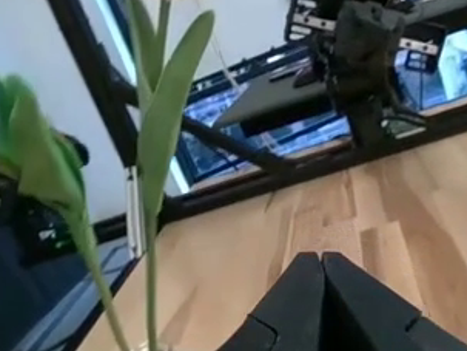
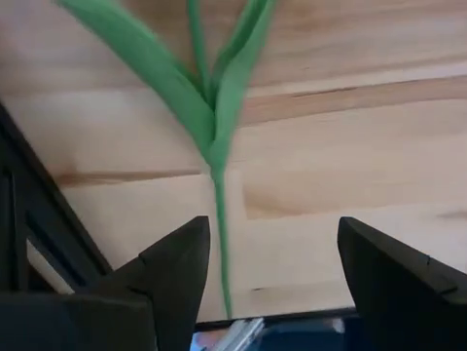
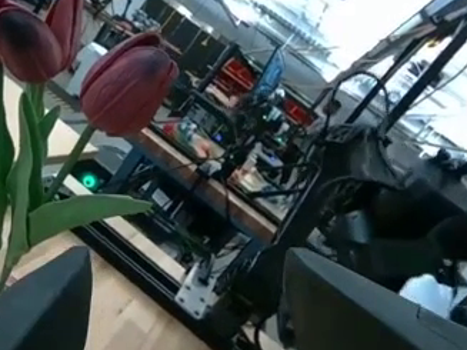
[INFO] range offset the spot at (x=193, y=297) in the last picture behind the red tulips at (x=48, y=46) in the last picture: 54.5 centimetres
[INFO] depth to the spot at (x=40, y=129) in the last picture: 23.3 centimetres
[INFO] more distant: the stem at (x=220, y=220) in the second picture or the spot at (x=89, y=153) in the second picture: the stem at (x=220, y=220) in the second picture
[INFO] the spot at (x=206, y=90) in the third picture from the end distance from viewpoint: 329.1 centimetres
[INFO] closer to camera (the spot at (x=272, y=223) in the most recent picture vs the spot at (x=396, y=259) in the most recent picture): the spot at (x=396, y=259) in the most recent picture
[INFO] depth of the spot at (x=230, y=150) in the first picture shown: 78.9 centimetres
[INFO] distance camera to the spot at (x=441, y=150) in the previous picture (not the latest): 19.3 centimetres
